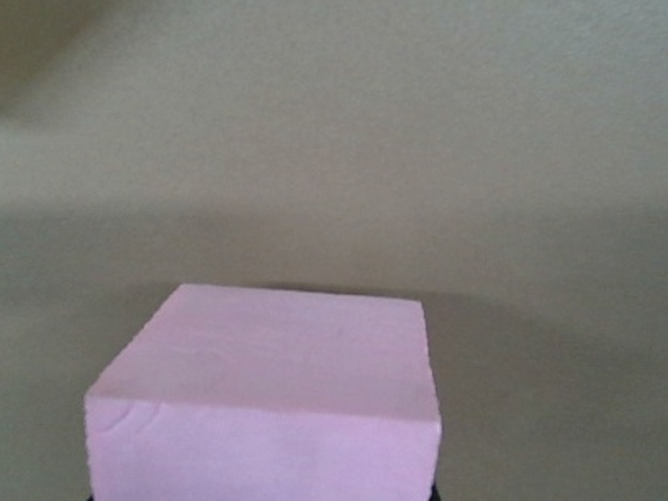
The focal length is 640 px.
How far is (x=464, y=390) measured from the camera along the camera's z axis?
0.632ft

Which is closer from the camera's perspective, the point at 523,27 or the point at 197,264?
the point at 523,27

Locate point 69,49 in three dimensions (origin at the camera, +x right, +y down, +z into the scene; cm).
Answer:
(-7.3, -5.5, 17.2)

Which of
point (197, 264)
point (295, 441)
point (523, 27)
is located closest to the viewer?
point (295, 441)

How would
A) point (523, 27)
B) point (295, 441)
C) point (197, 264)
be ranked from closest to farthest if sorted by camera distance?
point (295, 441) → point (523, 27) → point (197, 264)

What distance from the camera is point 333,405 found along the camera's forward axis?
10.9 cm

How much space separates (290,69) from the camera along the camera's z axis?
0.171 meters

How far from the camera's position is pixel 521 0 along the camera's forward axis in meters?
0.164

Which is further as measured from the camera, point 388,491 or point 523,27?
point 523,27

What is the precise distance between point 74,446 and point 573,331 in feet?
0.528

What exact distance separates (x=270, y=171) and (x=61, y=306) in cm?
7.8

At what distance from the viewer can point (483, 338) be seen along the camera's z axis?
0.188m

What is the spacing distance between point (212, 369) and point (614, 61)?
0.129 m

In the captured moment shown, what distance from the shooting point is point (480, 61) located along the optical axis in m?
0.169

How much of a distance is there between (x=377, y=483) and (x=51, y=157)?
13.2 cm

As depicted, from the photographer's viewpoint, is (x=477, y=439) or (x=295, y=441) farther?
(x=477, y=439)

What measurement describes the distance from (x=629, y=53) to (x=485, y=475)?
13.0cm

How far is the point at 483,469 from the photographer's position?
0.654 ft

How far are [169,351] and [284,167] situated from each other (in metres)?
0.070

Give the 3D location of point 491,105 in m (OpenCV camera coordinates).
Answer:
(0.042, -0.039, 0.171)

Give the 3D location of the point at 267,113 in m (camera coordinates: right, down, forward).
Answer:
(-0.018, -0.037, 0.174)

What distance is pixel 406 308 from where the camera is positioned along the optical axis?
0.514ft

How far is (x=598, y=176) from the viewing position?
0.573 ft
